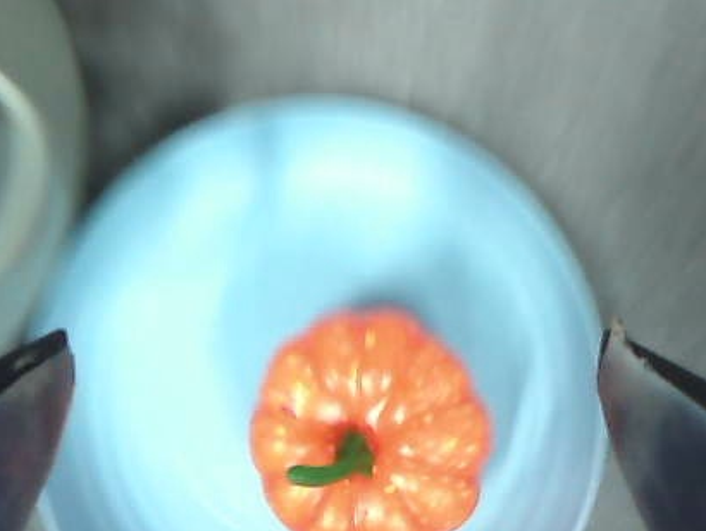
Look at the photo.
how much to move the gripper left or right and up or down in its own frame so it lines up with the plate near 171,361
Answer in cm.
Left by 6.2 centimeters / down by 9.0 centimeters
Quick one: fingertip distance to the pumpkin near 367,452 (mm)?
Approximately 102 millimeters
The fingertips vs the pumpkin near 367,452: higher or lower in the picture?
Higher
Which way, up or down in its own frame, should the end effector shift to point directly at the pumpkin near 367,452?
Down
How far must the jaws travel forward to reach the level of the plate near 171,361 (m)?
Approximately 0.137 meters
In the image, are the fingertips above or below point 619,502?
Above
